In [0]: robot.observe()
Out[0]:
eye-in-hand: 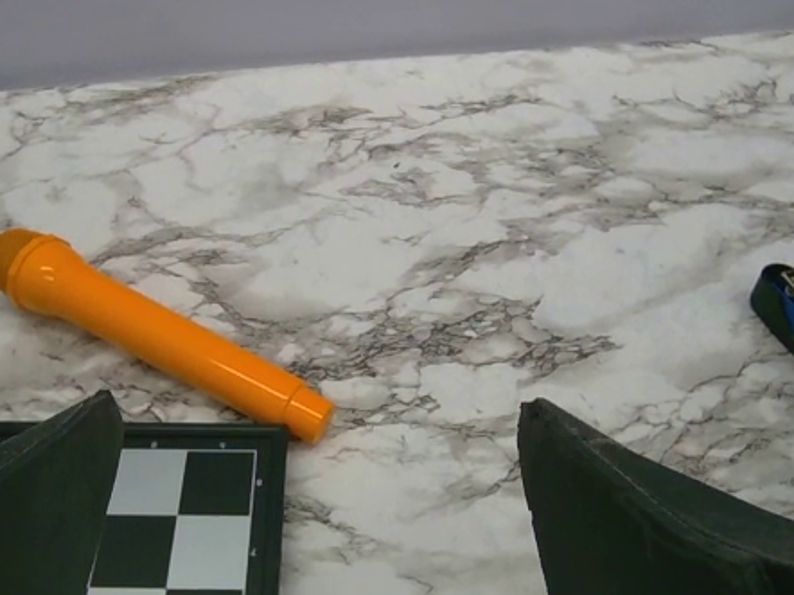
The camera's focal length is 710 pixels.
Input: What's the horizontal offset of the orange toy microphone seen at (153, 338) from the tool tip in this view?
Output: left by 10.2 cm
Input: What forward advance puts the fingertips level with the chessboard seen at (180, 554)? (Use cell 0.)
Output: 4.9 cm
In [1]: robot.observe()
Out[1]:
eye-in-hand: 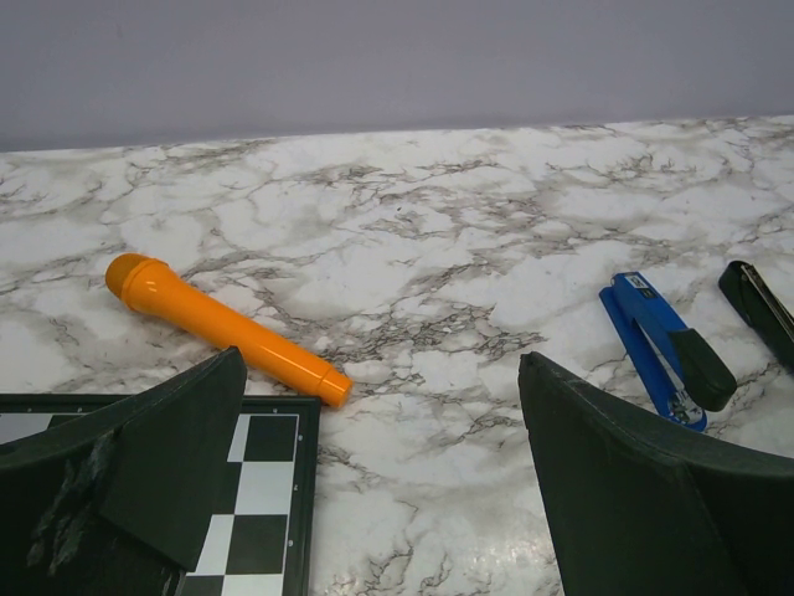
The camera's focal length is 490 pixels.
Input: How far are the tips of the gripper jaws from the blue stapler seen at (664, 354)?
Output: 33.4 cm
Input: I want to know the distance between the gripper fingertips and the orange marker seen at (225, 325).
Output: 27.8 cm
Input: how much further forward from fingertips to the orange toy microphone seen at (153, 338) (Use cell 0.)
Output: 16.9 cm
